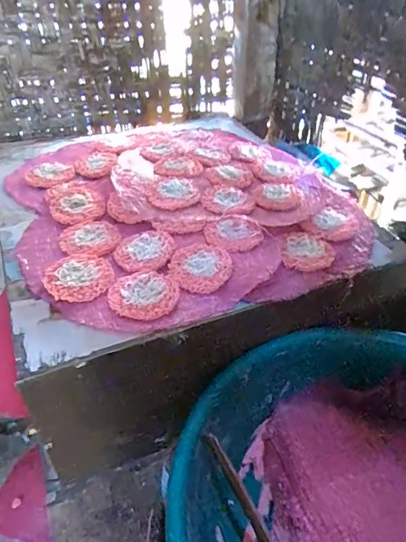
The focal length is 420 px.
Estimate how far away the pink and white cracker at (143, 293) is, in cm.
49.7
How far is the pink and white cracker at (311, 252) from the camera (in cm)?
56.0
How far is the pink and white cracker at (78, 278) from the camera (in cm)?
52.0
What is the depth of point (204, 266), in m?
0.525
